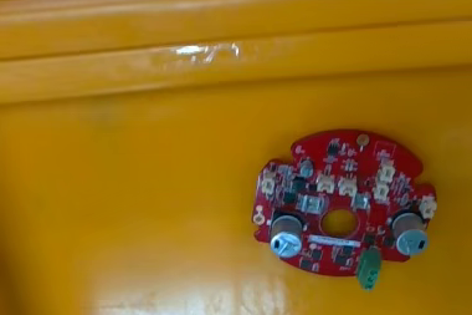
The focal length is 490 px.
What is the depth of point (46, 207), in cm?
25.9
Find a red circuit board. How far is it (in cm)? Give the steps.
Pixel: (342, 206)
Edge pixels: (257, 178), (426, 226)
Apparent size = √((426 - 257)² + (226 - 178)²) = 176 px
Real size ≈ 8.8 cm
Depth = focal length × real size / apparent size = 490 × 8.8 / 176 = 24.5 cm
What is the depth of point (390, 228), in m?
0.25
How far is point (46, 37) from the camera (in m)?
0.17
